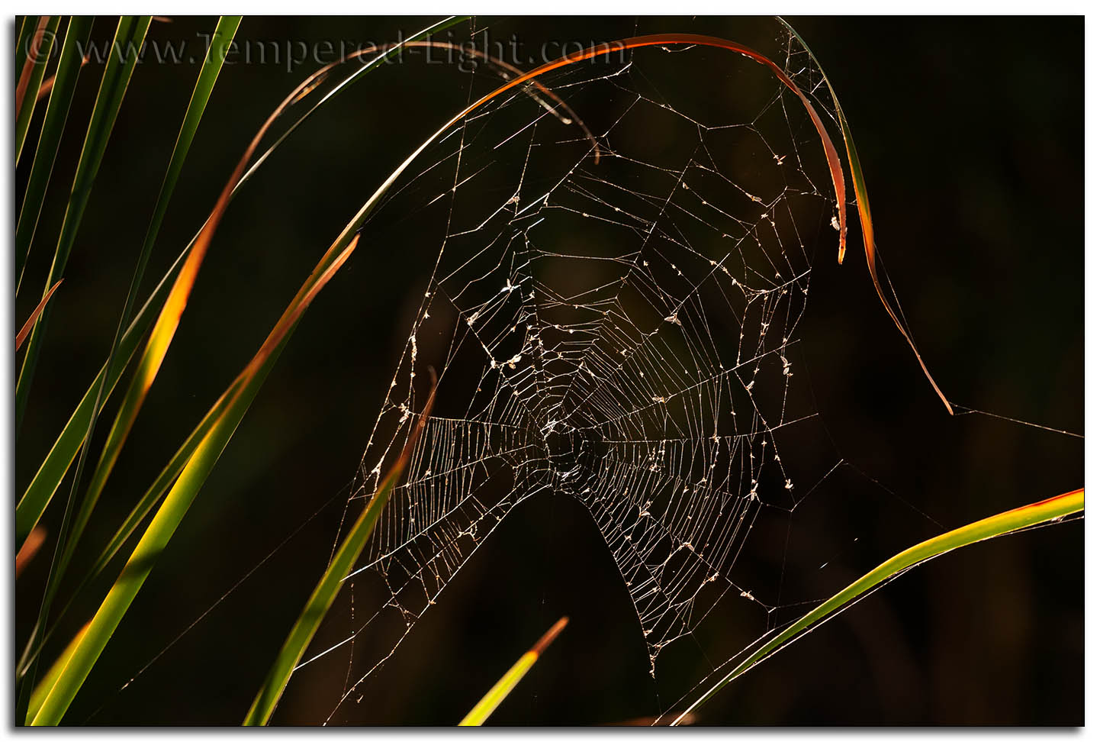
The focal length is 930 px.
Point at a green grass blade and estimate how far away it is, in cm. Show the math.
Position in the image: (193, 442)
Endpoints: (21, 675), (452, 19)
Size in pixels = √((452 - 21)² + (675 - 19)²) = 785 px
Real size ≈ 29.1 cm
Distance = focal length · real size / size in pixels = 930 · 29.1 / 785 = 34.5 cm
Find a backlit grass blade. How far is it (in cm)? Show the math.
Position in the image: (136, 280)
Endpoints: (57, 579), (229, 15)
Size in pixels = √((229 - 57)² + (579 - 15)²) = 590 px
Real size ≈ 21.7 cm
Distance = focal length · real size / size in pixels = 930 · 21.7 / 590 = 34.2 cm
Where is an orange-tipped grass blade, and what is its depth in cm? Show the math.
Position in the image: (176, 502)
Endpoints: (41, 724), (355, 238)
Size in pixels = √((355 - 41)² + (724 - 238)²) = 579 px
Real size ≈ 21.2 cm
Distance = focal length · real size / size in pixels = 930 · 21.2 / 579 = 34.1 cm
